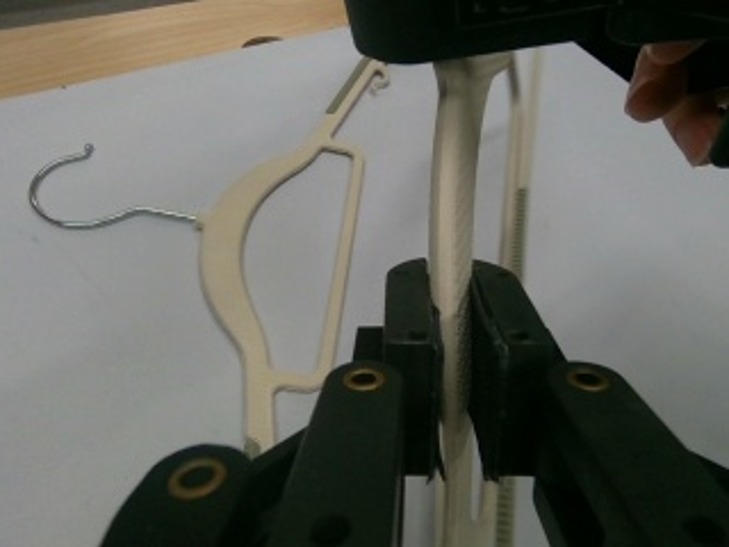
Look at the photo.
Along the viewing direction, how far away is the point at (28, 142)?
roughly 25.7cm
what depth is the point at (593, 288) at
roughly 26.7cm
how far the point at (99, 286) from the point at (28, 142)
roughly 9.8cm
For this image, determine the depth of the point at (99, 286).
roughly 21.8cm
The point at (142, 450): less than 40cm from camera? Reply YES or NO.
YES
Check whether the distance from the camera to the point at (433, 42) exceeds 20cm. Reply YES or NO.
NO
